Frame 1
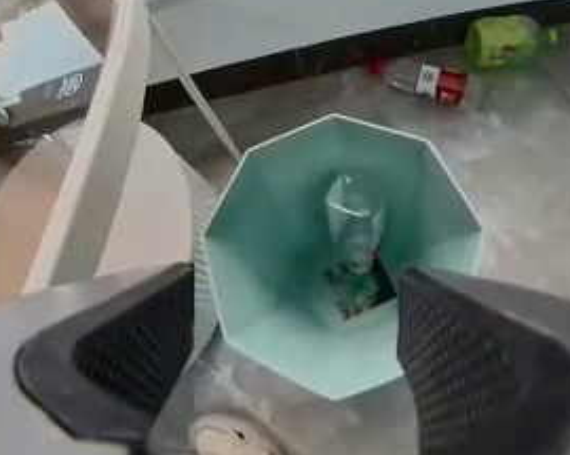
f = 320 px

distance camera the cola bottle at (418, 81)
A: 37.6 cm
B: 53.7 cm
B
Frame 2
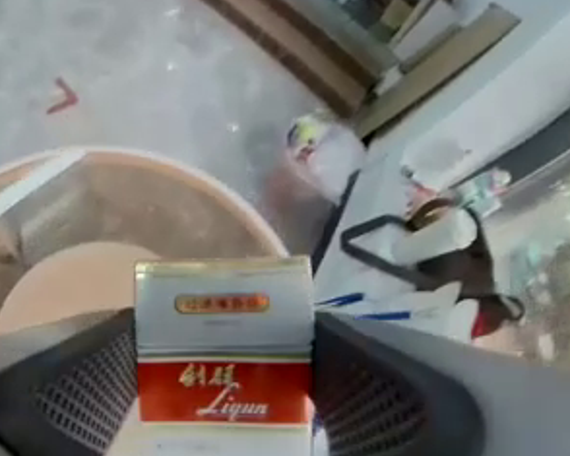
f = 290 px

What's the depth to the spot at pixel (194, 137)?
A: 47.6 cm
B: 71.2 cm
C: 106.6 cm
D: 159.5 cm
C
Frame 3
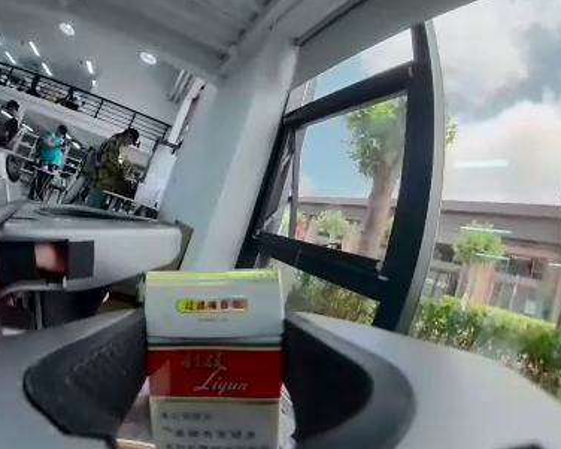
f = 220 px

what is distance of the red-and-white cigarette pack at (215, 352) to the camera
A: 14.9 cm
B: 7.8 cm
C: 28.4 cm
B
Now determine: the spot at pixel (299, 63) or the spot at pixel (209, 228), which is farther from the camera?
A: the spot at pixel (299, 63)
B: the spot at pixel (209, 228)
A
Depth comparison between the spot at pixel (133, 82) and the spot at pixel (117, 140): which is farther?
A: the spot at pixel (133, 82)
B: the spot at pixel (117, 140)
A
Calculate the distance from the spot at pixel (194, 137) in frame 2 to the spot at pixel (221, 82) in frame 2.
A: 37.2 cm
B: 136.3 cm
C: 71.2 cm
A
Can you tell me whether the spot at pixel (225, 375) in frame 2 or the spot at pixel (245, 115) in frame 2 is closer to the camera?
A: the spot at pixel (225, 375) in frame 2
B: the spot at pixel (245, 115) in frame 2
A
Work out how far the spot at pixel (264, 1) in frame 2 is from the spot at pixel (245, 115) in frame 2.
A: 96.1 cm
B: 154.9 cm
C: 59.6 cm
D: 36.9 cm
A
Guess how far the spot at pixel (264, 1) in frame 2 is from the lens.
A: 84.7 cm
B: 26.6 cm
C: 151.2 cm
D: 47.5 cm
C
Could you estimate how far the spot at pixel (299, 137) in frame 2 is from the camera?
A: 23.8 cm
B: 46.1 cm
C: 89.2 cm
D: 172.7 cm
C
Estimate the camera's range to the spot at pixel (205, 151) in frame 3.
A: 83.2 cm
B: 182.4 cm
B
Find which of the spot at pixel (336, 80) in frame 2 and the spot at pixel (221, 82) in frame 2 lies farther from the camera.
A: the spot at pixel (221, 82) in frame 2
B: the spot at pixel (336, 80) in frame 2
B
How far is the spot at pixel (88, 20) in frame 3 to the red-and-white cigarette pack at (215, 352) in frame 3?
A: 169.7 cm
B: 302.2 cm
B
